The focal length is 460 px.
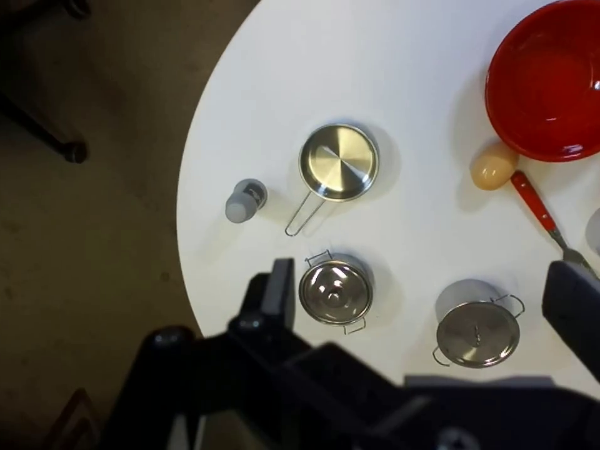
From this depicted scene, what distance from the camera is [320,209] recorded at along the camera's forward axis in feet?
2.015

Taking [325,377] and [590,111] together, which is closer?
[325,377]

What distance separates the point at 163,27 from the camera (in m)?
1.327

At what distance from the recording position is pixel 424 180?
57.0cm

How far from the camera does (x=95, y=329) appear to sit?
178.6 cm

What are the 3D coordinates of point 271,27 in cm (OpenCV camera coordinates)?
(-3.3, -23.3, 54.6)

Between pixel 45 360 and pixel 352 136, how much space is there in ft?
5.993

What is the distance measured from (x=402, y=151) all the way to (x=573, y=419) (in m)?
0.502

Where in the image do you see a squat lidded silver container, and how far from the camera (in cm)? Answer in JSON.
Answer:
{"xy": [337, 292], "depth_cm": 61.6}

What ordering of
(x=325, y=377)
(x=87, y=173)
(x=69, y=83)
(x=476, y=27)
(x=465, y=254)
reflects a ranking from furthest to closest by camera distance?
(x=87, y=173), (x=69, y=83), (x=465, y=254), (x=476, y=27), (x=325, y=377)

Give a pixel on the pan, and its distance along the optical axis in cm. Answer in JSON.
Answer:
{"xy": [339, 163], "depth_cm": 57.1}

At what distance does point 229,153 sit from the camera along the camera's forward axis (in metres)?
0.613

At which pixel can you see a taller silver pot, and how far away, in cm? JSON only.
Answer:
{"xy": [478, 334], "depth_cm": 51.6}

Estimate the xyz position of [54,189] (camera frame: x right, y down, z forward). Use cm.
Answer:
(-81.4, -12.0, 159.5)

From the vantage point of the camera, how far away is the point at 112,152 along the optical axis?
150.2 cm

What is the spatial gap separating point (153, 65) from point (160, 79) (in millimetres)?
41

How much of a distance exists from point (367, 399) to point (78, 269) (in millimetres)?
1806

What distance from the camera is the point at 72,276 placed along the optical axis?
67.53 inches

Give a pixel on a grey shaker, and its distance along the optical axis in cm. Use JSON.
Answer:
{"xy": [245, 201], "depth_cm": 56.6}

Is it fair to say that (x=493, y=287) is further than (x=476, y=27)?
Yes

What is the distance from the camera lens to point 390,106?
547 millimetres
